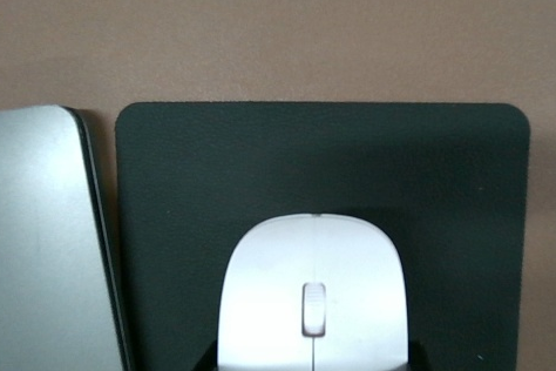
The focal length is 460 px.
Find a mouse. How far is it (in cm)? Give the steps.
Pixel: (314, 274)
Endpoints: (218, 348), (408, 348)
Apparent size = 408 - 218 = 190 px
Physical size ≈ 5.6 cm
Distance from the camera = focal length · physical size / apparent size = 460 · 5.6 / 190 = 13.6 cm
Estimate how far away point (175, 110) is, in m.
0.18
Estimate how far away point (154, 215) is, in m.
0.18
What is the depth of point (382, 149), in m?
0.18
